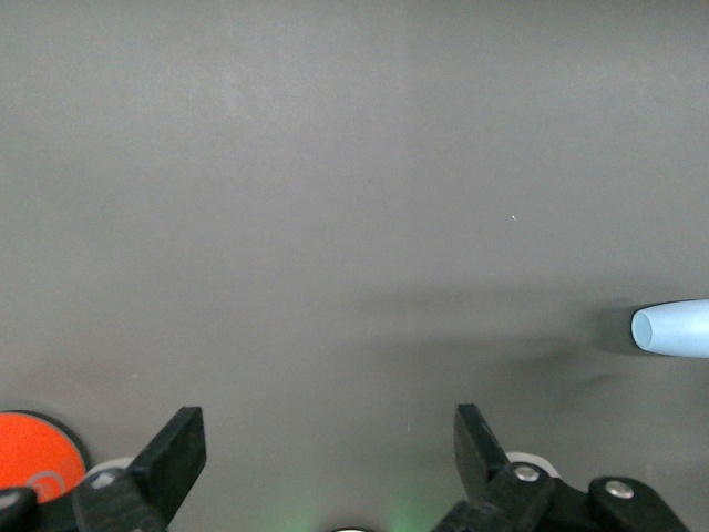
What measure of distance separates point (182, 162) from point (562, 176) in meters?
0.475

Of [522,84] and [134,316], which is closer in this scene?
[522,84]

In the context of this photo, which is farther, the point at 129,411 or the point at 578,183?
the point at 129,411

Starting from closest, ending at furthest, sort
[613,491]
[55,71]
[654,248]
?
[613,491], [55,71], [654,248]

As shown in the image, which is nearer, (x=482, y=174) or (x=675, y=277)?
(x=482, y=174)

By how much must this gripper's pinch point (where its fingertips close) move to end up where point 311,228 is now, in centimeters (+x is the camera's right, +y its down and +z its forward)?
(-4.8, -11.5, 38.1)

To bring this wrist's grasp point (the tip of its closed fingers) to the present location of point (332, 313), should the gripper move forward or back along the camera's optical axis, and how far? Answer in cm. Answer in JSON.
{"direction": "forward", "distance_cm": 40.5}

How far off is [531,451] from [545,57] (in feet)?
1.745

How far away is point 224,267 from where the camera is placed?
55.3 centimetres

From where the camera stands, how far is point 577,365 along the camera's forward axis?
0.595m

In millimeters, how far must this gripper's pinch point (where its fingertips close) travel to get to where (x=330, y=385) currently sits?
438

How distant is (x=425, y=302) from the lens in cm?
56.9

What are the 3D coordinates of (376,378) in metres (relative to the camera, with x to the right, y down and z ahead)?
(0.025, 0.148, 0.590)

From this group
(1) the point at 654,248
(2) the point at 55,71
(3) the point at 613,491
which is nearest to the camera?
(3) the point at 613,491

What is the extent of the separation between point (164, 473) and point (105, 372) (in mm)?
546

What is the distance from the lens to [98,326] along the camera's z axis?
56.5 cm

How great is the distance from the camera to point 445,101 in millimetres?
518

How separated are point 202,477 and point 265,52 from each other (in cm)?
57.8

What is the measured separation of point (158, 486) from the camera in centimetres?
11.9

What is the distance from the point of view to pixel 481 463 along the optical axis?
0.116 m

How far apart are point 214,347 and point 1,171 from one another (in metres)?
0.335

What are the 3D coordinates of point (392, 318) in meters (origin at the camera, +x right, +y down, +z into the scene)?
(0.046, 0.064, 0.573)

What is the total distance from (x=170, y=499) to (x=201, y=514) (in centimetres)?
61.1

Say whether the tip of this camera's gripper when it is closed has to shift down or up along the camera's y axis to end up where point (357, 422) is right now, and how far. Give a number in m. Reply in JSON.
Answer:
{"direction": "down", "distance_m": 0.152}

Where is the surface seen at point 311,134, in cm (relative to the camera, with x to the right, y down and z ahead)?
(-5.6, -16.6, 52.2)

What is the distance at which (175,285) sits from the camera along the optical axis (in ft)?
1.825

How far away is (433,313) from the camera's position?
572 millimetres
